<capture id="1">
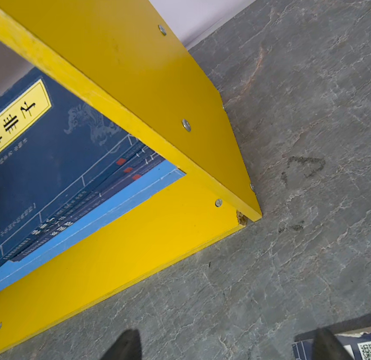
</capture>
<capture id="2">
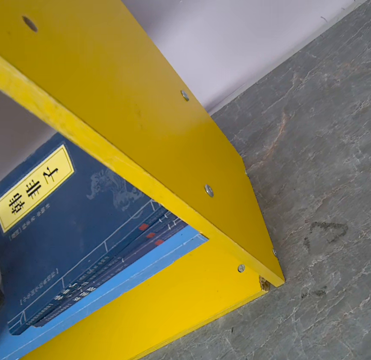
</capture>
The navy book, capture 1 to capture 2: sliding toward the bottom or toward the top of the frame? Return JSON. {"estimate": "toward the bottom"}
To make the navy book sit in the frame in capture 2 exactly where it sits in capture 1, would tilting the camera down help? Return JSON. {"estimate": "yes"}
